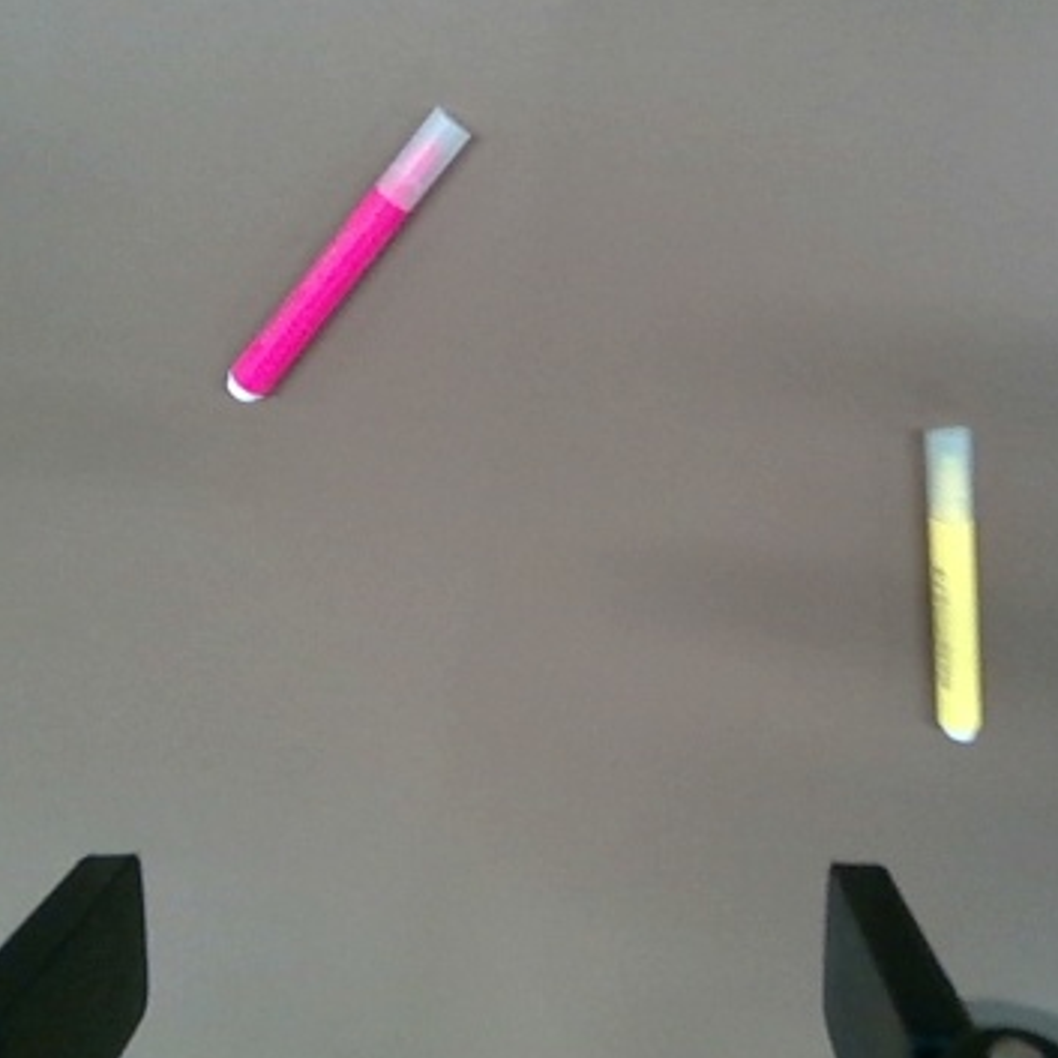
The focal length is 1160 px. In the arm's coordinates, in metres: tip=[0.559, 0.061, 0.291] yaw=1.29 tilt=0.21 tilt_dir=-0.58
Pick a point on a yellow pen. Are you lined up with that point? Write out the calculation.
Yellow pen: pixel (948, 445)
Going straight down, the gripper lands at: (583, 386)
Error right in the picture ≈ 0.138 m
Error up in the picture ≈ -0.021 m
Picture right, in the arm's axes = (cos(yaw), sin(yaw)) = (cos(1.29), sin(1.29)) = (0.277, 0.961)
Picture up, in the arm's axes = (-sin(yaw), cos(yaw)) = (-0.961, 0.277)
Move = error right · picture right + error up · picture up = 0.138 · (0.277, 0.961) + (-0.021) · (-0.961, 0.277) = (0.058, 0.127) m
New position = tip + move = (0.559, 0.061) + (0.058, 0.127) = (0.617, 0.188) m
Length of the move = √(0.058² + 0.127²) = 0.140 m
Lined up (within 0.02 m)? 0.140 ≥ 0.02, so no
